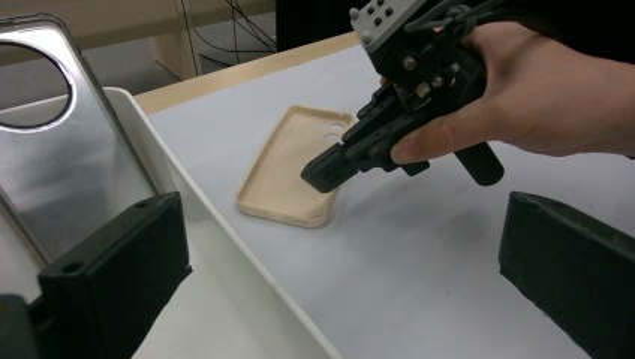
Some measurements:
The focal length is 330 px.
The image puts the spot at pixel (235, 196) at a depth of 278 mm.
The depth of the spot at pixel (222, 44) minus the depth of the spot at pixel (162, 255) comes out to 2068 mm.
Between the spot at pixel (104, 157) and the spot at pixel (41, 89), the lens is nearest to the spot at pixel (104, 157).
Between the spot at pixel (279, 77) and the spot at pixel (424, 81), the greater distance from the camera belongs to the spot at pixel (279, 77).
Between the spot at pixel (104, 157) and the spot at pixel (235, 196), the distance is 100 mm.
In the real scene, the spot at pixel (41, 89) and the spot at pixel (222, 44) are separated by 1037 mm, point to point.
